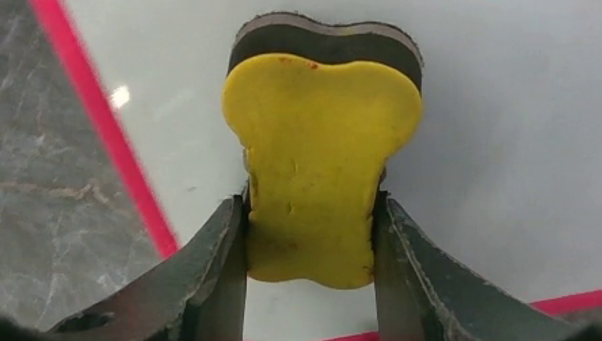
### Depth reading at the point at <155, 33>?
5.2 in.

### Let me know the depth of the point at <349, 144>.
4.7 in.

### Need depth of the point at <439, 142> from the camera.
5.9 in.

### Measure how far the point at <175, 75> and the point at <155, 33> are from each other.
0.4 in.

